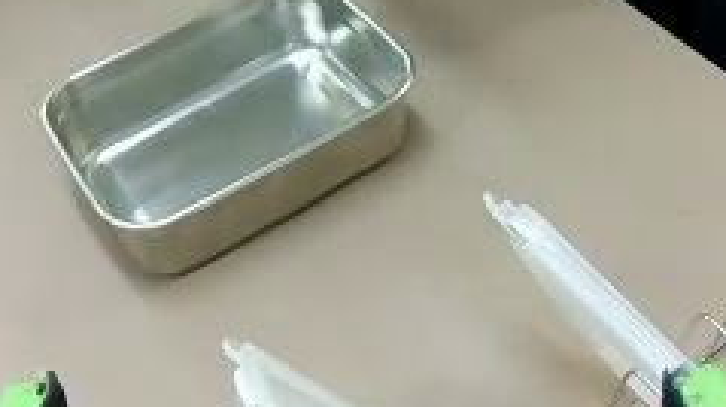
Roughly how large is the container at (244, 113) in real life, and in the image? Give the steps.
Real size ≈ 19.2 cm
Edges: (86, 198), (385, 34)
Size in pixels = √((385 − 86)² + (198 − 34)²) = 341 px
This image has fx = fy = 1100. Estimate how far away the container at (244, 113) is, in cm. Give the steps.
Distance = focal length × real size ÷ size in pixels = 1100 × 19.2 ÷ 341 = 61.9 cm
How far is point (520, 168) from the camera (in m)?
0.591
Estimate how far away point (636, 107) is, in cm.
61.3
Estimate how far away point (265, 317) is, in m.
0.541
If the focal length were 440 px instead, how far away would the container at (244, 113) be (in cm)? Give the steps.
Distance = focal length × real size ÷ size in pixels = 440 × 19.2 ÷ 341 = 24.8 cm
